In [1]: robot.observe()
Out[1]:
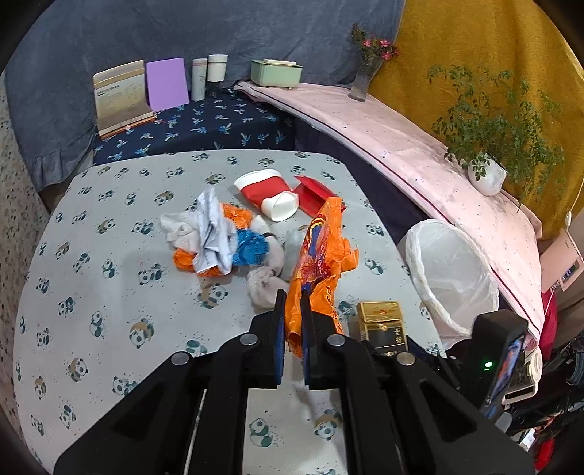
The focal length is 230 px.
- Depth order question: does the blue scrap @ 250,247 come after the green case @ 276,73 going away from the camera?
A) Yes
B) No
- B)
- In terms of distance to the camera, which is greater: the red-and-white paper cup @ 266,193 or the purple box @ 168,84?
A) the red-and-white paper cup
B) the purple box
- B)
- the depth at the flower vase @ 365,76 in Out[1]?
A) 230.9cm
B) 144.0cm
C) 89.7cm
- C)
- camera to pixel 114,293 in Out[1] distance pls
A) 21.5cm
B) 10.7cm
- A)
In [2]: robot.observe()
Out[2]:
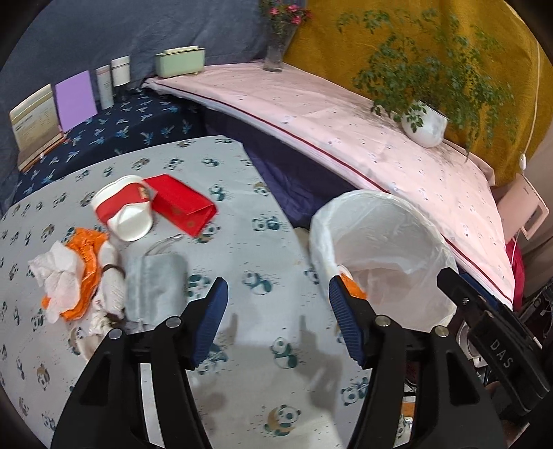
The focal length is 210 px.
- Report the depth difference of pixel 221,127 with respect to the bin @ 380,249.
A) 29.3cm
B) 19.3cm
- A)
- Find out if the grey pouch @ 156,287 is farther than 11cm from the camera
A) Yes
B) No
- A)
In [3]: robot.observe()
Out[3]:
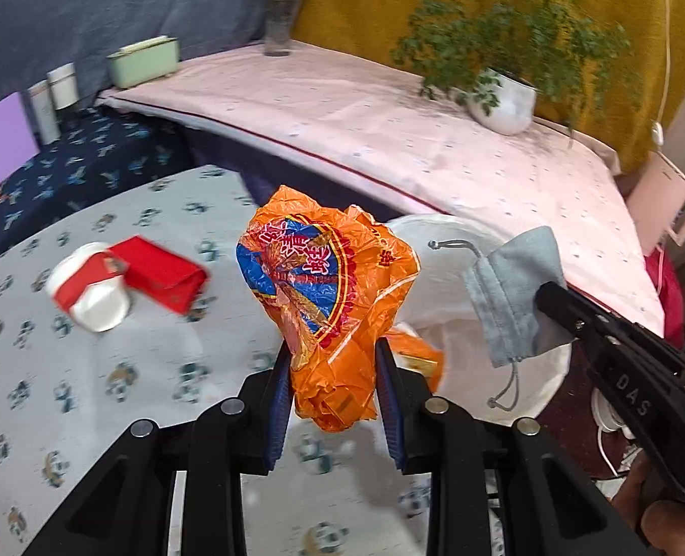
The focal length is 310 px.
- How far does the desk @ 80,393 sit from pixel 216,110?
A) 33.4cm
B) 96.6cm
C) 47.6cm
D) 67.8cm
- C)
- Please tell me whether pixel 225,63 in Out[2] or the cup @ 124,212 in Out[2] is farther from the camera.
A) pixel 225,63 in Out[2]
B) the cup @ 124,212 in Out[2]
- A)
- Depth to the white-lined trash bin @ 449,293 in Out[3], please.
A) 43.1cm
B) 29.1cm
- A)
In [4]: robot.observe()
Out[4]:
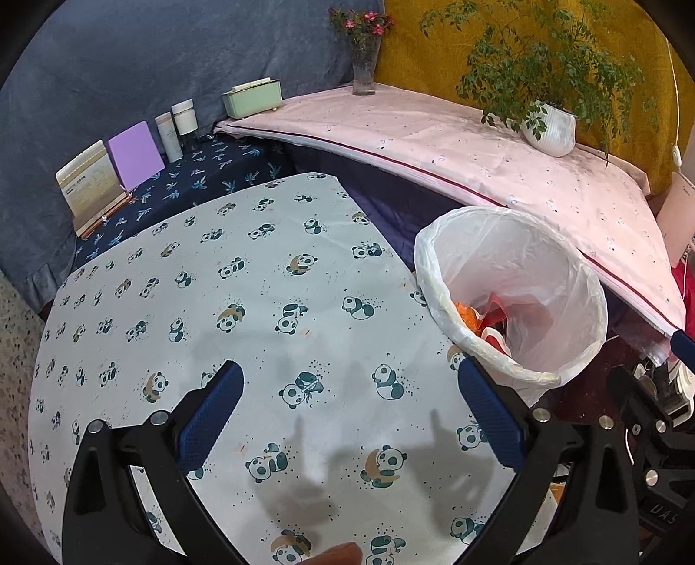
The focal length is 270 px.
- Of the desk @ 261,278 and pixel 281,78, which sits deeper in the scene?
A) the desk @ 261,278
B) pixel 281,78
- B)
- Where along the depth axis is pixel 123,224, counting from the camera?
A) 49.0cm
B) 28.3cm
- A)
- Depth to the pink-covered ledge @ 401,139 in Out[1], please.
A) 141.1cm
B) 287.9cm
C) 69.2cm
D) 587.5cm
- C)
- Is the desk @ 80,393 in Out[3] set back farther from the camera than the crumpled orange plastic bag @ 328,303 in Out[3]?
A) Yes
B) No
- A)
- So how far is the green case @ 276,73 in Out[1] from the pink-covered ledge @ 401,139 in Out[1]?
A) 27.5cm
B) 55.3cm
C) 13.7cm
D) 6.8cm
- B)
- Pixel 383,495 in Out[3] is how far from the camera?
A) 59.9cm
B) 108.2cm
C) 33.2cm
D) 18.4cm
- D)
